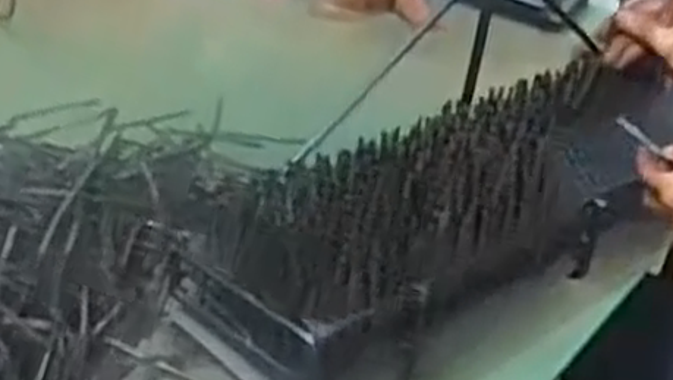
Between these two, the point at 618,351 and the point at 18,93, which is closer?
the point at 618,351

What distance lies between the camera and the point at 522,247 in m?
0.805

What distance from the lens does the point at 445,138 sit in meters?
0.812

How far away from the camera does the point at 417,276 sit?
702mm

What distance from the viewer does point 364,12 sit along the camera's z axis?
1.346 m

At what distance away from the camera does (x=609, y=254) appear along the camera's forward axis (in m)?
0.914

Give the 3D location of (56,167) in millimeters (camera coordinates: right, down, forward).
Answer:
(-227, -18, 848)

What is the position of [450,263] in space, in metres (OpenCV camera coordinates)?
(0.079, 0.050, 0.725)

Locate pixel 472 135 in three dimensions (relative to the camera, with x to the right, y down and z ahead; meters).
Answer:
(0.107, -0.042, 0.825)

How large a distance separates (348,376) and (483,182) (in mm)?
189

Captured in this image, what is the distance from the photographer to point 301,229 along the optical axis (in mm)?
695

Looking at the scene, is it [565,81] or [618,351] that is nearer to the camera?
[565,81]

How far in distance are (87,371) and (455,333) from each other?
0.256 meters

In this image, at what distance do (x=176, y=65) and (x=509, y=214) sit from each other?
2.141ft

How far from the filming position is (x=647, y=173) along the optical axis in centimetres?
79.2

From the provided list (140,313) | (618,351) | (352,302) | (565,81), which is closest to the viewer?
(352,302)

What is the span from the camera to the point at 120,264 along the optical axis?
771 mm

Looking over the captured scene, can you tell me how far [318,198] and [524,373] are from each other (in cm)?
19.4

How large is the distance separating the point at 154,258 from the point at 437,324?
0.227 metres

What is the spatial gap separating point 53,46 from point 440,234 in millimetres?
704

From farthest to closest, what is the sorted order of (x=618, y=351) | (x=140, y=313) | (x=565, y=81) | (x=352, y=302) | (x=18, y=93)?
(x=18, y=93)
(x=618, y=351)
(x=565, y=81)
(x=140, y=313)
(x=352, y=302)

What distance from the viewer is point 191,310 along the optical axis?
747 millimetres

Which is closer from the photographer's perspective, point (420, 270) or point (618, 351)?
point (420, 270)
